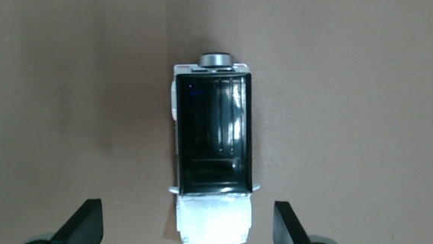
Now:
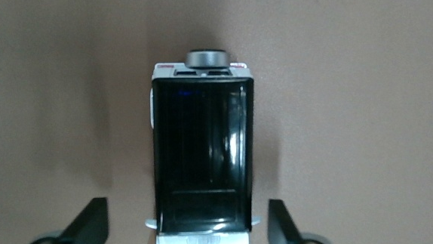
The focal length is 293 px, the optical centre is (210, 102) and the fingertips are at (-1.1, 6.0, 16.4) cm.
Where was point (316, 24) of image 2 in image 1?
[303, 32]
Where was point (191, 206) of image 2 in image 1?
[205, 172]
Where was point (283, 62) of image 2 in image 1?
[276, 63]
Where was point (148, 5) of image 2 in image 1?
[168, 19]
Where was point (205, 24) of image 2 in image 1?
[213, 33]
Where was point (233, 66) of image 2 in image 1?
[236, 65]
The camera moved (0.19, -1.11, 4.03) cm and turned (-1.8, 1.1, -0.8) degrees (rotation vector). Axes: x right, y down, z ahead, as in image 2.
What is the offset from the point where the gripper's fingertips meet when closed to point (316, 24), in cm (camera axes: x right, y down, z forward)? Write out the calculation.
Same point in image 1: (303, 32)
Lens distortion: small
Without the rotation = (303, 32) rotated by (1.8, -1.1, 0.8) degrees = (299, 24)
Shift in x = 299 − 316 = -17 px
Pixels from centre = 299 − 210 = 89 px
Depth = (focal length × move right − pixels from centre × move ahead) / shift = (293 × 0.19 − 89 × 4.03) / (-17) = (55.67 − 358.67) / (-17) = -303 / (-17) = 17.8 cm
Right of the camera = (x − centre x) × depth / focal length = (316 − 210) × 17.8 / 293 = 6.4 cm
Down from the camera = (y − centre y) × depth / focal length = (24 − 102) × 17.8 / 293 = -4.7 cm
Offset = (right, down, depth) − fingertips = (6.4, -4.7, 17.8) − (-1.1, 6.0, 16.4) = (7.5, -10.7, 1.4) cm
Would closing now pinch that exact spot? no
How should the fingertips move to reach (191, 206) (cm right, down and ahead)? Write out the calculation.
Same point in image 1: (205, 172)
Lens distortion: small
Without the rotation = (205, 172) rotated by (1.8, -1.1, 0.8) degrees = (199, 162)
Shift in y = 162 − 206 = -44 px
Pixels from centre = 162 − 102 = 60 px
Depth = (focal length × move down − pixels from centre × move ahead) / shift = (293 × (-1.11) − 60 × 4.03) / (-44) = (-325.23 − 241.8) / (-44) = -567.03 / (-44) = 12.9 cm
Right of the camera = (x − centre x) × depth / focal length = (191 − 210) × 12.9 / 293 = -0.8 cm
Down from the camera = (y − centre y) × depth / focal length = (206 − 102) × 12.9 / 293 = 4.6 cm
Offset = (right, down, depth) − fingertips = (-0.8, 4.6, 12.9) − (-1.1, 6.0, 16.4) = (0.3, -1.4, -3.5) cm
Would closing now pinch that exact spot? maybe
